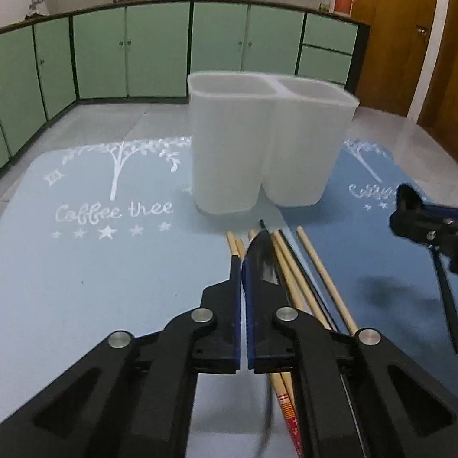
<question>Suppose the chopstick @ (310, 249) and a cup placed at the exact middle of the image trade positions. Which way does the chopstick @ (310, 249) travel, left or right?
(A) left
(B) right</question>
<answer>(A) left</answer>
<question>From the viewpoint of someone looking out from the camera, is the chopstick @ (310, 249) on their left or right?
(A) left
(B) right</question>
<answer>(B) right</answer>
